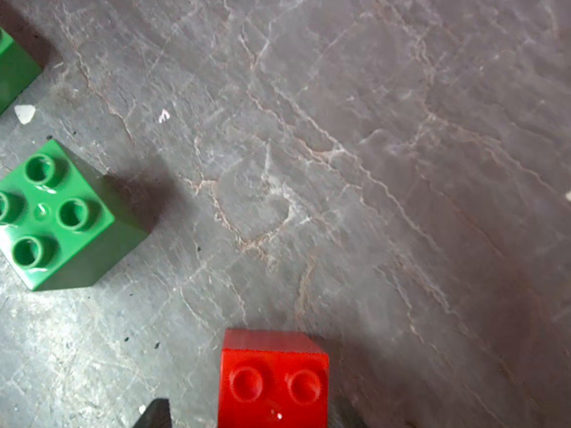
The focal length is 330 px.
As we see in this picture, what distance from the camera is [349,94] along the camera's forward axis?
0.506 feet

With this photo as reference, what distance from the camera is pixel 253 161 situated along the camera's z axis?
14.2 cm

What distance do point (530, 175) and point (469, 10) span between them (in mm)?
76

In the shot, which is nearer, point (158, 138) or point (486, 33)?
point (158, 138)

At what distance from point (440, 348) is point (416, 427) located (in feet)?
0.10

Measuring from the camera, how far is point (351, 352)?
0.14m

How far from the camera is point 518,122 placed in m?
0.16

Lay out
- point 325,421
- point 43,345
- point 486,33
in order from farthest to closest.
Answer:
1. point 486,33
2. point 43,345
3. point 325,421

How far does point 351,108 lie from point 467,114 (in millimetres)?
53

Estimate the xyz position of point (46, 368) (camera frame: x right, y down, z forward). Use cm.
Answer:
(-9.5, 5.7, 11.5)

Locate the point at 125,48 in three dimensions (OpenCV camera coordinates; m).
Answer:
(-0.072, -0.069, 0.142)

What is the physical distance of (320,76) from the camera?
6.05 inches

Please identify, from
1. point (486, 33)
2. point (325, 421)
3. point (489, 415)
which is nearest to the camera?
point (325, 421)

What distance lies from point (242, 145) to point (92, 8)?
90 millimetres

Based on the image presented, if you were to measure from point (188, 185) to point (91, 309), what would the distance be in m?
0.06

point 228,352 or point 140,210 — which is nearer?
point 228,352

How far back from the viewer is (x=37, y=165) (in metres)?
0.09

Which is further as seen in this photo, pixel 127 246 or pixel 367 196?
pixel 367 196

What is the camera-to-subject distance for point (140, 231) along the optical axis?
120mm

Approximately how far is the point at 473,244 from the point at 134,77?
0.530ft

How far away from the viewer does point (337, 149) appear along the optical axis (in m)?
0.15

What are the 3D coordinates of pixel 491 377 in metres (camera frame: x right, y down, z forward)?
(0.083, 0.063, 0.142)

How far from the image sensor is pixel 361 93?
15.5 centimetres
